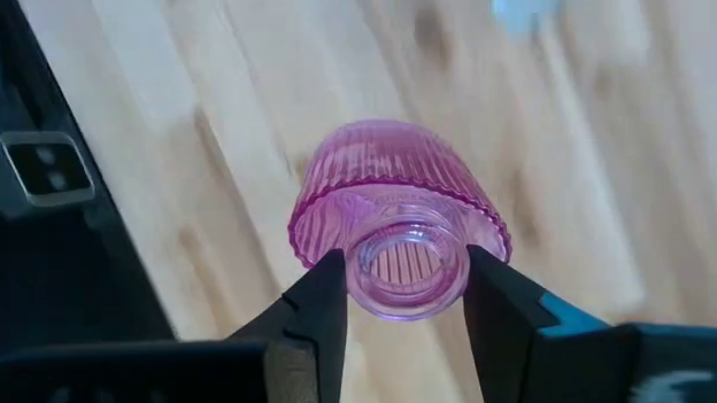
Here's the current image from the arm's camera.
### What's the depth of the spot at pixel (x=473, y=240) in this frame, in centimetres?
10.3cm.

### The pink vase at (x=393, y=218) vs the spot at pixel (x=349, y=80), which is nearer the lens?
I'd say the pink vase at (x=393, y=218).

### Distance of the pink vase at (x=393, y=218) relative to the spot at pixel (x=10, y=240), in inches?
Close to 13.6in.

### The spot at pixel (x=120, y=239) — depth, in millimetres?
It's roughly 279mm from the lens.

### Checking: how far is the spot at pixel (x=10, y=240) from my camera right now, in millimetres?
Approximately 296mm.

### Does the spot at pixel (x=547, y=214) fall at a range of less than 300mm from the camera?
Yes.

